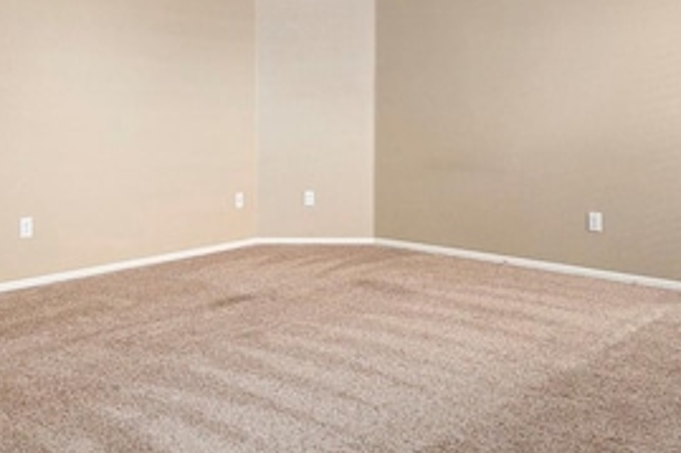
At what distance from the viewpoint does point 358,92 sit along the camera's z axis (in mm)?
6354

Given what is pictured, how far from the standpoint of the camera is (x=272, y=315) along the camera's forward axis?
14.8 ft

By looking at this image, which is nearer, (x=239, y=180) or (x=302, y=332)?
(x=302, y=332)

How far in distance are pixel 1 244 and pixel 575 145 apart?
380 centimetres

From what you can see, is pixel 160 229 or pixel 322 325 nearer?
pixel 322 325

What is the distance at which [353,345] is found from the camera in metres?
4.01

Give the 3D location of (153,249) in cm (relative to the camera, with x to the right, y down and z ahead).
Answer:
(-134, 15, 568)

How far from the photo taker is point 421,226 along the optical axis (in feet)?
20.8

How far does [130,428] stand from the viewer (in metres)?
2.98

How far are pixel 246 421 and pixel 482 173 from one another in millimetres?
3429

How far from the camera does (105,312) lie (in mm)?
4449

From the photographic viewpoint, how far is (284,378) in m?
3.54

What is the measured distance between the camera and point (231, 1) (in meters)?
5.98

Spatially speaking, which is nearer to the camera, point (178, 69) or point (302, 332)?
point (302, 332)

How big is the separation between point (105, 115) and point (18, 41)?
2.60 feet

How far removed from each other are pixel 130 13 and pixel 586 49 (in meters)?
3.11

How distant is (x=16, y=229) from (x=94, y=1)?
155cm

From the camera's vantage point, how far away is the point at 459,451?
2939 millimetres

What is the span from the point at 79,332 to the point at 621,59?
12.5 ft

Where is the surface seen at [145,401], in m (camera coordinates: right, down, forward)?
(-0.78, 0.68, 3.24)

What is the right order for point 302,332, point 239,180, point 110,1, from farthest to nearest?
point 239,180, point 110,1, point 302,332

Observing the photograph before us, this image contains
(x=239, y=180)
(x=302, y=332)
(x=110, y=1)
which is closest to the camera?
(x=302, y=332)

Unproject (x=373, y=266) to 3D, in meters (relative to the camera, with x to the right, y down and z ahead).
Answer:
(0.21, 0.26, 5.74)
